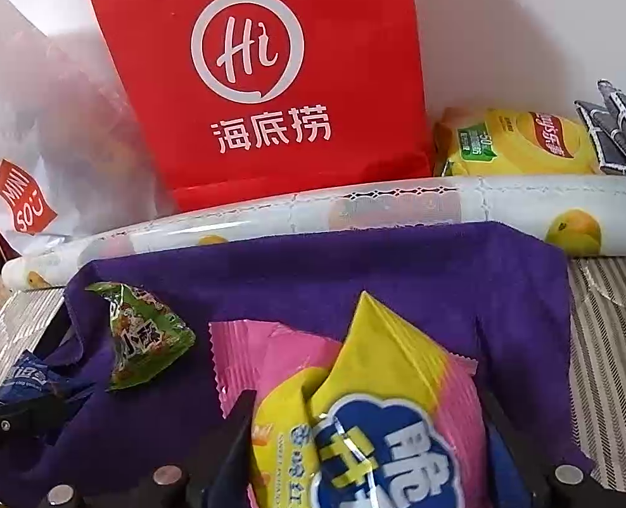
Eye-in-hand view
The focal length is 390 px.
1. Depth reading at the rolled fruit-print sheet located at [372, 213], in centimeters?
24.1
2. Say which is nearer to the lens: the red paper bag located at [258, 49] or point [400, 19].
point [400, 19]
3. Is the yellow chips bag located at [518, 144] less than 40 centimeters from the camera?
Yes
4. What's the range from the camera to point [418, 476], in centimeters?
7.0
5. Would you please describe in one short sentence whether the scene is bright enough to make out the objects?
Yes, the scene is lit well enough to make out the objects clearly.
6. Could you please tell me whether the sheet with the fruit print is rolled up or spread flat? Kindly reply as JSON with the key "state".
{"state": "rolled up"}
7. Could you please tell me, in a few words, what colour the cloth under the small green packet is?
Dark purple
